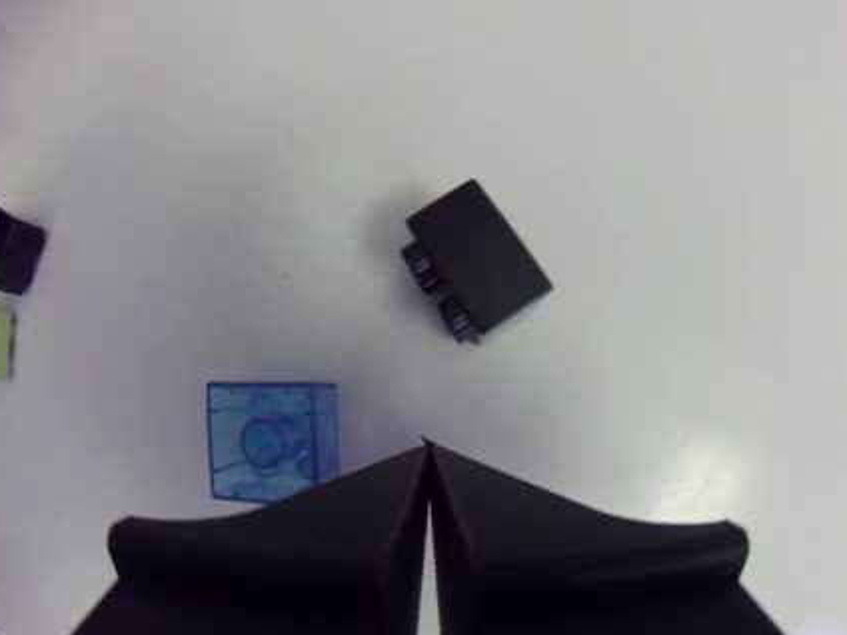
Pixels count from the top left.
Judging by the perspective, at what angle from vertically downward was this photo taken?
Approx. 10 deg
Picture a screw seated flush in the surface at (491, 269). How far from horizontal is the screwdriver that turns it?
Approx. 88 deg
